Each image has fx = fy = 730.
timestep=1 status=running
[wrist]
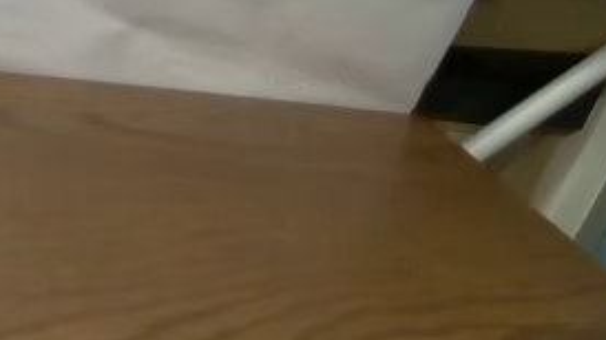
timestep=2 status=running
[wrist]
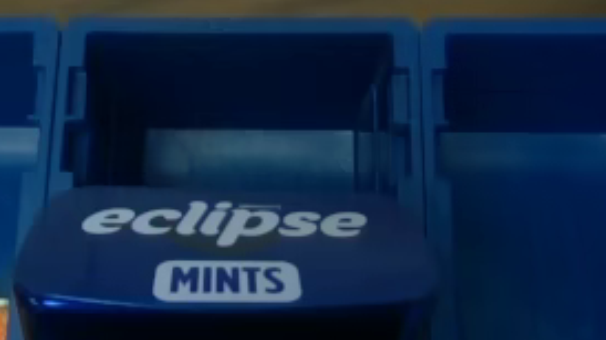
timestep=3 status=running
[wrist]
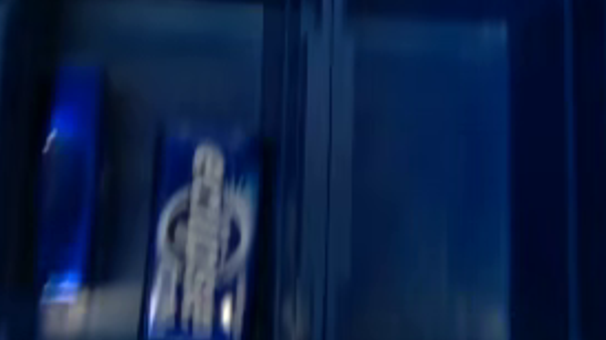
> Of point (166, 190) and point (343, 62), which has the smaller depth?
point (343, 62)
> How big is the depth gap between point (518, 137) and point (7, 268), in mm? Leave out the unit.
88
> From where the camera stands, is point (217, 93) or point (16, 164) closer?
point (16, 164)
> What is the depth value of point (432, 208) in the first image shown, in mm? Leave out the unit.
602
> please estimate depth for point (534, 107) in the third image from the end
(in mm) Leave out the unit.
839
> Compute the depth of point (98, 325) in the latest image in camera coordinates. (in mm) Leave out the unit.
260
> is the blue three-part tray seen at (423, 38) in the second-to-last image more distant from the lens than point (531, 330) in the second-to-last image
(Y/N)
N
